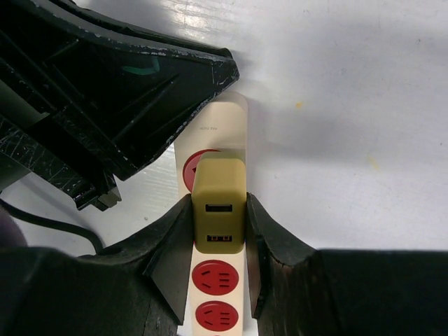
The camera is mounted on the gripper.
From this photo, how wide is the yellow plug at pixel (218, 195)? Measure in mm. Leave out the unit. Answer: 25
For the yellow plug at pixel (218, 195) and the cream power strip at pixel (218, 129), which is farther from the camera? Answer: cream power strip
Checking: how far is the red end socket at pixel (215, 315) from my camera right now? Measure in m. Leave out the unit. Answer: 0.22
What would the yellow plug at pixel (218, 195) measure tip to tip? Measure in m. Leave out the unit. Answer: 0.06
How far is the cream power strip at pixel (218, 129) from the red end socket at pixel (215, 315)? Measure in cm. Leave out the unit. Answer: 15
